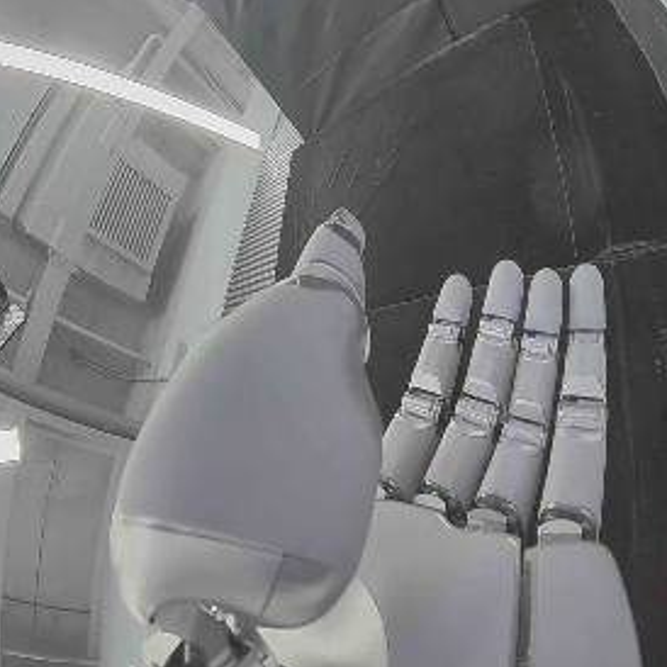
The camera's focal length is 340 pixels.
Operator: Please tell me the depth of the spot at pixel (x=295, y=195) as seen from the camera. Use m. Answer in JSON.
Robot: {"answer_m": 1.29}
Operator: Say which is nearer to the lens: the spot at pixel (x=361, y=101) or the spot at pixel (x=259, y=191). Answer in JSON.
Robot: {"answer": "spot at pixel (x=361, y=101)"}
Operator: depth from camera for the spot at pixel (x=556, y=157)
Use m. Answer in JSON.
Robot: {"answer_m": 0.62}
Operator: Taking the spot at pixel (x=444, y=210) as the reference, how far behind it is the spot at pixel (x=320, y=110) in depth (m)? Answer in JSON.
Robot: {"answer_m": 0.46}
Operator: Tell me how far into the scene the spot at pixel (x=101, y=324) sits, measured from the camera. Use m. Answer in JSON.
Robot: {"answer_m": 1.82}
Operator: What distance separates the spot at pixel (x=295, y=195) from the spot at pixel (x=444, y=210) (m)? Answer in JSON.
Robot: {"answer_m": 0.68}
